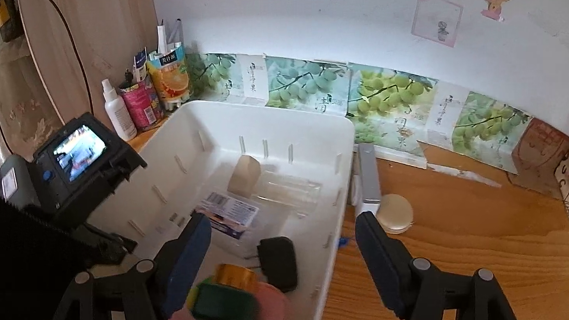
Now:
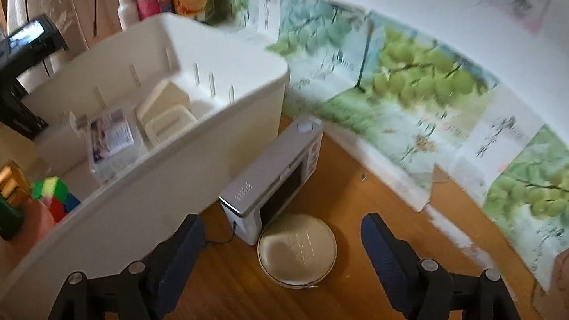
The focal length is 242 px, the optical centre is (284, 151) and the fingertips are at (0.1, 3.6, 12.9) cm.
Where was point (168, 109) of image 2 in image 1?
[259, 176]
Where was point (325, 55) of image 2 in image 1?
[316, 100]
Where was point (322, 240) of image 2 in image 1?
[403, 201]
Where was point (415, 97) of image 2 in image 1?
[389, 107]
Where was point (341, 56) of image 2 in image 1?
[330, 97]
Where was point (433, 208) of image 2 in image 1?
[430, 163]
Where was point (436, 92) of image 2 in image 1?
[401, 100]
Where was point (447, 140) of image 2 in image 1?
[416, 124]
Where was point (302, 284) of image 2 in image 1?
[409, 224]
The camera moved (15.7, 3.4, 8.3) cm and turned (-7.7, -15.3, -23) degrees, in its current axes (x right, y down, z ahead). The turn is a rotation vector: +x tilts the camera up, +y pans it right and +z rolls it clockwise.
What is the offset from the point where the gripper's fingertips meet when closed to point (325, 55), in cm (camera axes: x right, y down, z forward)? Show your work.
Same point in image 1: (316, 100)
Lens distortion: small
With the camera's turn undone = (316, 100) rotated by (7.7, 15.3, 23) degrees = (414, 92)
Disparity in x = 414 - 325 = 89 px
Pixels from centre = 414 - 284 = 130 px
Depth = (focal length × move right - pixels from centre × move ahead) / disparity = (242 × 15.7 - 130 × 8.3) / 89 = (3799.4 - 1079) / 89 = 2720.4 / 89 = 30.6 cm
Right of the camera ≈ 5.5 cm
Down from the camera ≈ -12.9 cm
Offset = (right, down, depth) - fingertips = (5.5, -12.9, 30.6) - (0.1, 3.6, 12.9) = (5.4, -16.5, 17.7) cm
Between the fingers? no
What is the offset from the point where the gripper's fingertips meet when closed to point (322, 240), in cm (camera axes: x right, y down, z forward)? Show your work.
Same point in image 1: (403, 201)
Lens distortion: too large to triangulate
Depth by eye ≈ 15.3 cm
Right of the camera ≈ 2.6 cm
Down from the camera ≈ 6.0 cm
Offset = (right, down, depth) - fingertips = (2.6, 6.0, 15.3) - (0.1, 3.6, 12.9) = (2.5, 2.4, 2.4) cm
Between the fingers? no
